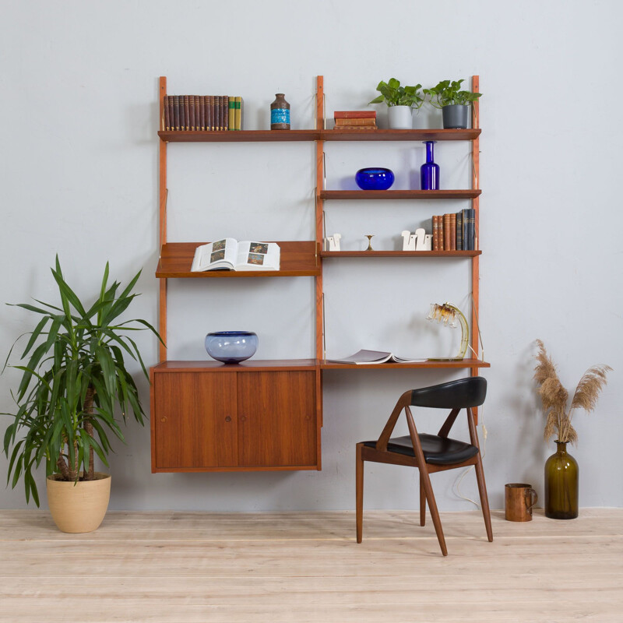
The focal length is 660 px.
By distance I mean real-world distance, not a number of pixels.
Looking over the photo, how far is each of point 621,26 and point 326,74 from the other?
1.65 m

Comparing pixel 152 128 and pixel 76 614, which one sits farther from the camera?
pixel 152 128

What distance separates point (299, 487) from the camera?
3.68 m

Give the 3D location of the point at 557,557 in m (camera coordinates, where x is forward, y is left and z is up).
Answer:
(2.91, -1.08, -1.08)

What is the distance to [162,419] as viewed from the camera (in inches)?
130

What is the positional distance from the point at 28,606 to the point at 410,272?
240cm

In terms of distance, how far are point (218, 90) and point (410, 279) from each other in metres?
1.49

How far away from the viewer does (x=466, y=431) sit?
12.2 ft

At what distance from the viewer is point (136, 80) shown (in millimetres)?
3674

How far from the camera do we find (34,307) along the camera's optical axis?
3490 mm

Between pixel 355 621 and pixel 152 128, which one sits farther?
pixel 152 128

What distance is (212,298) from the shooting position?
3.69m

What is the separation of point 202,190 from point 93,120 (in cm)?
72

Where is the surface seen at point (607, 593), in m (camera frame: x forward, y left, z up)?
(2.53, -1.12, -1.07)

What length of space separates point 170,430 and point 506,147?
7.77 ft

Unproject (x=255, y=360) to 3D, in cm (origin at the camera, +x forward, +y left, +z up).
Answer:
(364, 31, -27)

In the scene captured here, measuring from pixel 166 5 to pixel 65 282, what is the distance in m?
1.62

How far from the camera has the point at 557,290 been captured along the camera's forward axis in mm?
3711

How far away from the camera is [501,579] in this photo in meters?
2.67

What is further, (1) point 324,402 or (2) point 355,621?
(1) point 324,402

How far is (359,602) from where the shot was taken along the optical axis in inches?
97.3
